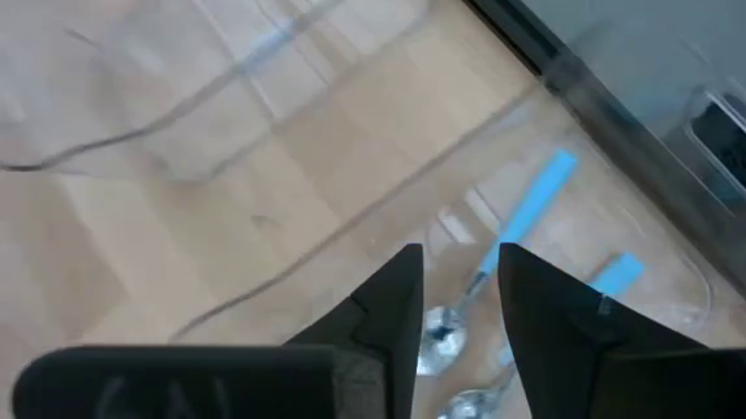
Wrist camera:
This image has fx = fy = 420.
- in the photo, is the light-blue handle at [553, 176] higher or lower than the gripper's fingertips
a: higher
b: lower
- a: higher
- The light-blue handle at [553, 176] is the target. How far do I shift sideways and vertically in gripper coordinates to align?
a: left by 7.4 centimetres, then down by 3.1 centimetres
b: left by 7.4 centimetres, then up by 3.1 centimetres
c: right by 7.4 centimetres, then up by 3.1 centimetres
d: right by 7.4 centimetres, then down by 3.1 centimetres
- d: right by 7.4 centimetres, then down by 3.1 centimetres
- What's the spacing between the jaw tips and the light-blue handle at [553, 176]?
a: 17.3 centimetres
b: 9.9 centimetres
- a: 17.3 centimetres
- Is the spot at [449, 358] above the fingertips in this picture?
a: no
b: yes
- a: no
